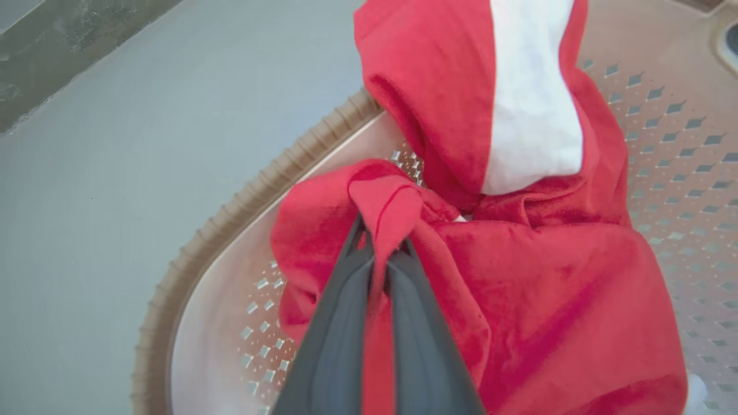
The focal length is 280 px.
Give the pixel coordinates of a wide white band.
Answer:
[530, 104]

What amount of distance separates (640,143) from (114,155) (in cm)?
48.4

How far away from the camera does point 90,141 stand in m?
0.322

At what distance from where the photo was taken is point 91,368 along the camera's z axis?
0.255 metres

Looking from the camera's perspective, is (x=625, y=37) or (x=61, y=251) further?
(x=61, y=251)

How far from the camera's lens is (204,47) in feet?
1.102

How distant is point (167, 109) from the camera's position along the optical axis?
0.320m

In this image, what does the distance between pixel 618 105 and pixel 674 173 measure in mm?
55

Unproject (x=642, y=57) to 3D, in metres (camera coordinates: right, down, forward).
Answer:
(0.142, -0.072, 0.137)

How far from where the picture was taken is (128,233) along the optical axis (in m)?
0.287

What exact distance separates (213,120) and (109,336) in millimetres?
242

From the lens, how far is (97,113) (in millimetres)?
331

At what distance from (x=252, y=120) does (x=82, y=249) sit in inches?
9.13

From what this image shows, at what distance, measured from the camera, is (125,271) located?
276 millimetres

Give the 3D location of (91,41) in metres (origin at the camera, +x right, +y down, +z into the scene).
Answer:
(-0.327, -0.183, 0.312)

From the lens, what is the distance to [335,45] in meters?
0.315

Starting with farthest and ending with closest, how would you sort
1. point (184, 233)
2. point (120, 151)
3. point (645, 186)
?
point (120, 151) > point (184, 233) > point (645, 186)

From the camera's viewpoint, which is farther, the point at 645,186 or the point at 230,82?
the point at 230,82
